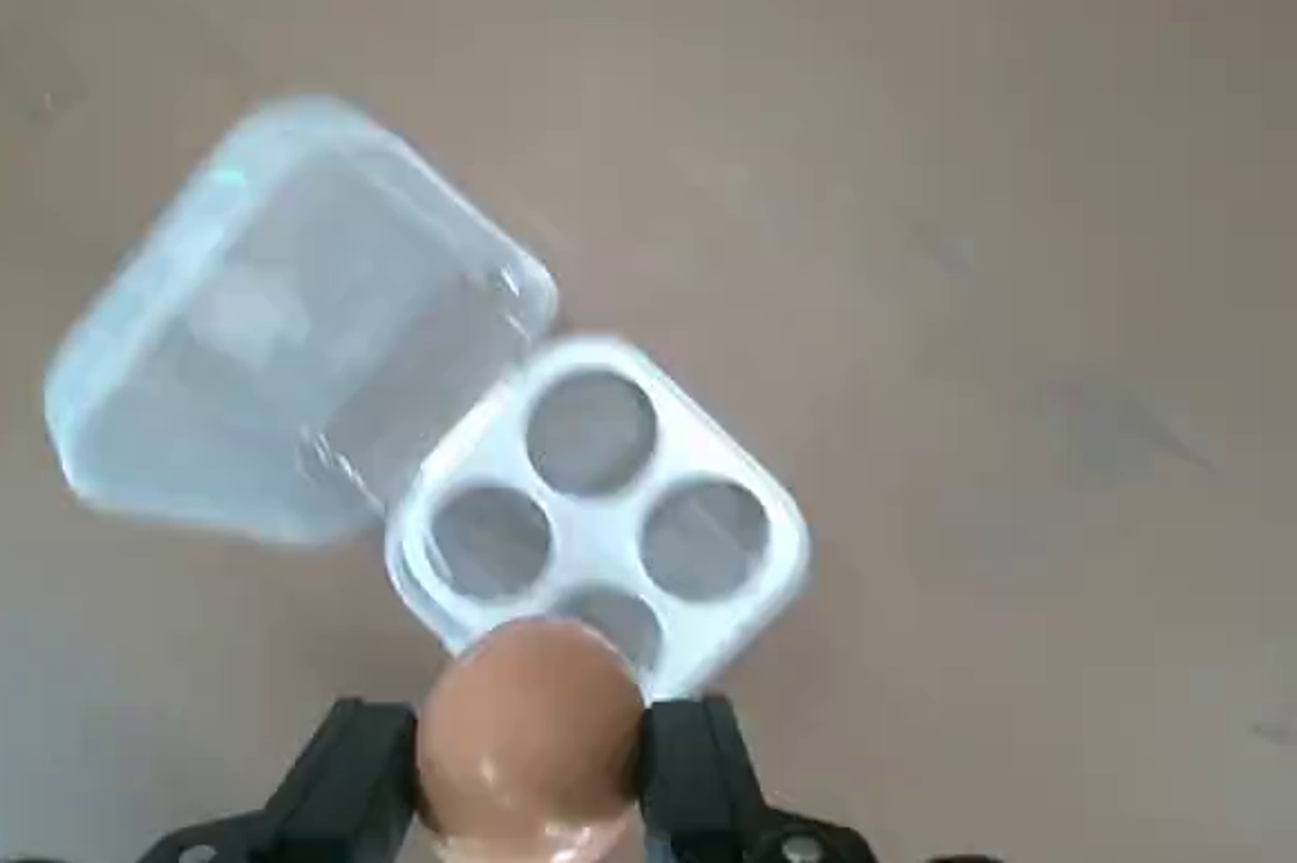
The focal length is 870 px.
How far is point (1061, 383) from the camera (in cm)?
27.8
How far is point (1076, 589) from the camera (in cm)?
28.9
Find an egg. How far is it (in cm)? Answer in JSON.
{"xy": [526, 776], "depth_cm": 12.7}
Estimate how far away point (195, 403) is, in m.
0.207
